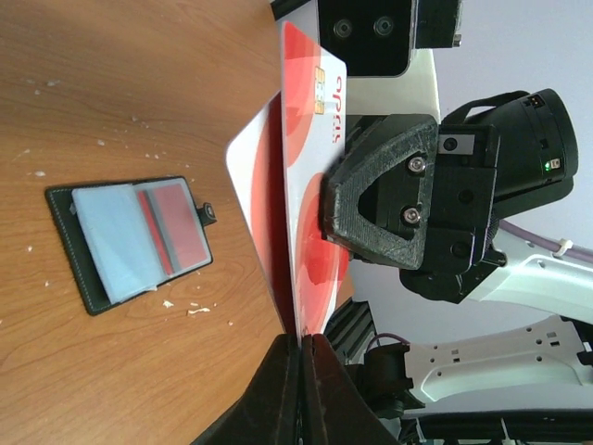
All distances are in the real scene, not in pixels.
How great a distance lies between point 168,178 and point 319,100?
324 mm

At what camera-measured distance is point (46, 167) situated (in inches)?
11.10

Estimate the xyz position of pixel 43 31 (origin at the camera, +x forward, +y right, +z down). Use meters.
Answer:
(0.310, -0.216, -0.165)

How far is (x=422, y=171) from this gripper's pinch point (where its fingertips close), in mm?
92

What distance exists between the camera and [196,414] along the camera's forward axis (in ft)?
1.124

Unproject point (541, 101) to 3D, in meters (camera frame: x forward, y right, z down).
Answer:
(0.209, 0.145, -0.071)

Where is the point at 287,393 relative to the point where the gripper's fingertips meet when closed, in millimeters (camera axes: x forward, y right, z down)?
(-30, -2, -4)

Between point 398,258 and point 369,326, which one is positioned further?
point 369,326

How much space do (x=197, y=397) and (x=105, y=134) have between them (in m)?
0.266

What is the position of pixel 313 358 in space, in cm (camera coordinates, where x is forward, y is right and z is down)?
(7.8, 0.4, 2.9)

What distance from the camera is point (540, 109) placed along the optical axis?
20.7cm

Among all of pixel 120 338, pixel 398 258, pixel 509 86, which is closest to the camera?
pixel 398 258

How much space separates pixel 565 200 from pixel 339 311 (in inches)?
18.29

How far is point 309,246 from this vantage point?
0.330ft

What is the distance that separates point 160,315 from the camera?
338 millimetres

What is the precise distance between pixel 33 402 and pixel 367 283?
69.7cm

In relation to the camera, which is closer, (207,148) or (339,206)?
(339,206)

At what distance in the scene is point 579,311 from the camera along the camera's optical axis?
0.301 meters

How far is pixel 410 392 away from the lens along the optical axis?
45.8cm

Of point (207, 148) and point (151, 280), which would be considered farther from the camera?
point (207, 148)

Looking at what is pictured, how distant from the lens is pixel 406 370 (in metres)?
0.478

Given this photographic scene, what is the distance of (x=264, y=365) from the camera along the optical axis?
0.074 metres

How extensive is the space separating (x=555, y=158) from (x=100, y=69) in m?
0.388

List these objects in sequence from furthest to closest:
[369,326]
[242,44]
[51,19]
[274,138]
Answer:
[369,326], [242,44], [51,19], [274,138]

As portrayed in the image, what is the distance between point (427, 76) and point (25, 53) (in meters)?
0.315

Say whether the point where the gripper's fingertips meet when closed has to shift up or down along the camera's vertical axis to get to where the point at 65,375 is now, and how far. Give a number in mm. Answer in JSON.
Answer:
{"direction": "down", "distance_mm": 73}

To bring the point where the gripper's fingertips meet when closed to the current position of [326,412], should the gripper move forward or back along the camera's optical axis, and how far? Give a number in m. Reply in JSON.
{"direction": "back", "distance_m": 0.037}
